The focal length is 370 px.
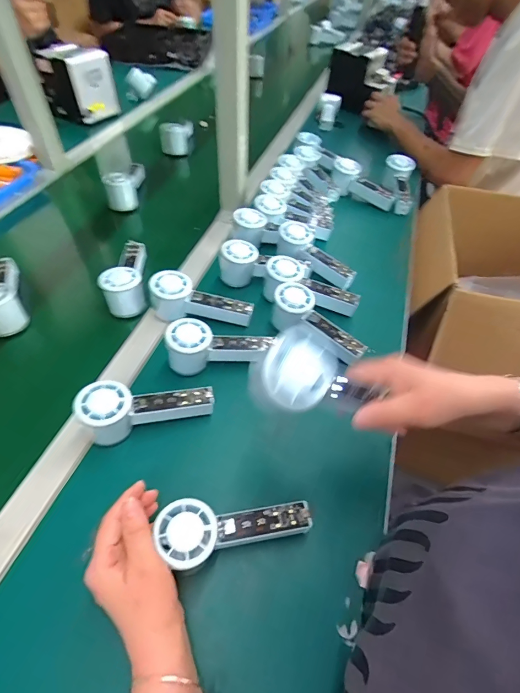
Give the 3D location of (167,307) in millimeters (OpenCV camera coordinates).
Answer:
(-142, -60, 563)

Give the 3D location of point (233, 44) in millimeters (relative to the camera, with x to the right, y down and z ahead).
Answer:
(-38, -440, 533)

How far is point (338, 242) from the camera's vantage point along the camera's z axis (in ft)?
2.941

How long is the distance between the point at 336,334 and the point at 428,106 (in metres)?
1.251

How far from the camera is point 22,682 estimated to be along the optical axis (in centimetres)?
36.4

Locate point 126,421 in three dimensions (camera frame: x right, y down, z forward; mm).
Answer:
(-159, 90, 436)

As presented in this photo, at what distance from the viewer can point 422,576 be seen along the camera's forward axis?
0.821ft

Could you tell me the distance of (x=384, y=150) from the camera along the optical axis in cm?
102.8

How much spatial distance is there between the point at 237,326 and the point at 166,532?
318 millimetres

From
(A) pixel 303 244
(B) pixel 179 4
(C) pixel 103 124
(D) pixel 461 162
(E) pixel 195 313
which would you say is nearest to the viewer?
(E) pixel 195 313

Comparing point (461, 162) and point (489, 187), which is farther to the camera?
point (489, 187)

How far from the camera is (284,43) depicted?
1981 millimetres

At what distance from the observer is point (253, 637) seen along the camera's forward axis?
0.340 m

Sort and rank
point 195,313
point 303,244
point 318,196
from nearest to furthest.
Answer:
point 195,313
point 303,244
point 318,196

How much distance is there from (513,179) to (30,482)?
131.1cm

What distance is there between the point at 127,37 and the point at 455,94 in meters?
1.258

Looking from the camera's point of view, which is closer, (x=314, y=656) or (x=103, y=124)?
(x=314, y=656)

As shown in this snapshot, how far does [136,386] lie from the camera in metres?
0.495

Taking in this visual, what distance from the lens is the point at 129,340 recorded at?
55.2 cm

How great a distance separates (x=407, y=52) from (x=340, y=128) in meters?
0.331

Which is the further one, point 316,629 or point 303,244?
point 303,244

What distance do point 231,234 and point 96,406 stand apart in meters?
0.393

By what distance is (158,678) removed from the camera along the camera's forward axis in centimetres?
27.0
